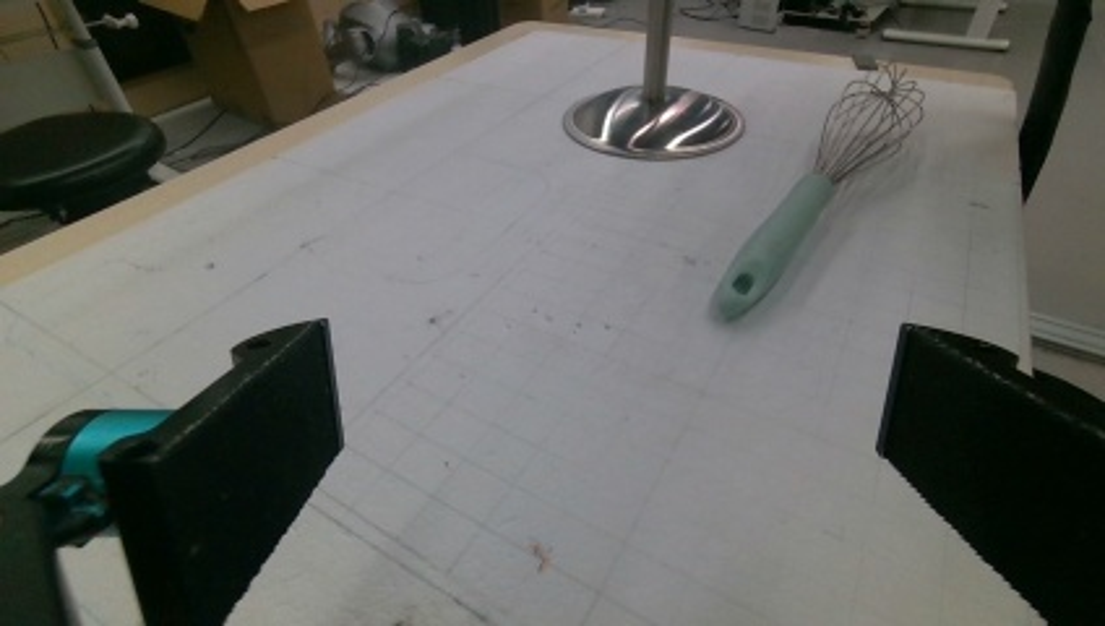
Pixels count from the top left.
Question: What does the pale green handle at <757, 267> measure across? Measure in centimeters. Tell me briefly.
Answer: Looks like 2.3cm.

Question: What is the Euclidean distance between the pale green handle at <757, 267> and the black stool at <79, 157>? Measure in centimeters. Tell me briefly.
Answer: ~117.1cm

